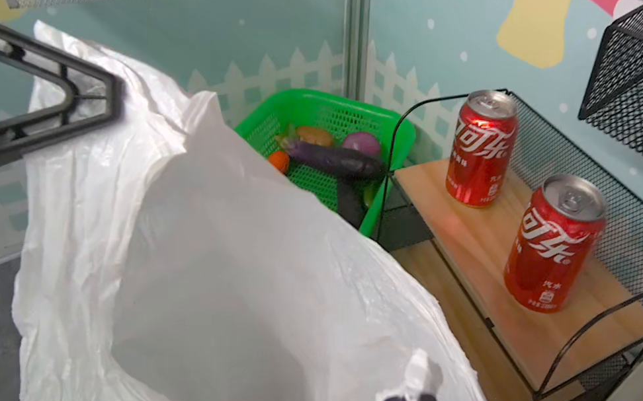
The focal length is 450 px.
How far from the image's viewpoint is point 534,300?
37.8 centimetres

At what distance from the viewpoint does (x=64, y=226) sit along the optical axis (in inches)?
7.28

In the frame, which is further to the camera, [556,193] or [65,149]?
[556,193]

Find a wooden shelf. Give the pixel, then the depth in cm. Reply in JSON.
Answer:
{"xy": [479, 244], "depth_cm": 45.5}

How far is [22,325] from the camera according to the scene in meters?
0.20

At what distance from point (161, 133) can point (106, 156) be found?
2.4 cm

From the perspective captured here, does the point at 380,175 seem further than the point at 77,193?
Yes

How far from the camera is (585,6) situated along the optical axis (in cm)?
46.2

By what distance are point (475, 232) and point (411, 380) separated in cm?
39.0

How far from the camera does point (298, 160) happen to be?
765mm

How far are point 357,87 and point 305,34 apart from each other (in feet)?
0.52

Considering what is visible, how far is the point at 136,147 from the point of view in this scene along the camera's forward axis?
16.9 centimetres

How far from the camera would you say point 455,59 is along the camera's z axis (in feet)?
2.19

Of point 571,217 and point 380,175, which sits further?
point 380,175

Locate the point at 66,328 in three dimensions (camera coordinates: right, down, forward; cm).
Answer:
(-9.3, 4.5, 19.4)

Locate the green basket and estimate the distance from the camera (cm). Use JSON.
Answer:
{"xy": [261, 125], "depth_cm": 76.5}

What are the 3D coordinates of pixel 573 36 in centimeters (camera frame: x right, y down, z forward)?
(30.8, -18.9, 48.6)

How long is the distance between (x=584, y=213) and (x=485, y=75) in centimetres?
35.9

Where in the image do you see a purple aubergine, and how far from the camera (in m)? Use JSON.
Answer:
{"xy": [337, 158], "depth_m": 0.726}

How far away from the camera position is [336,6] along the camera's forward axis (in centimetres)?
81.0
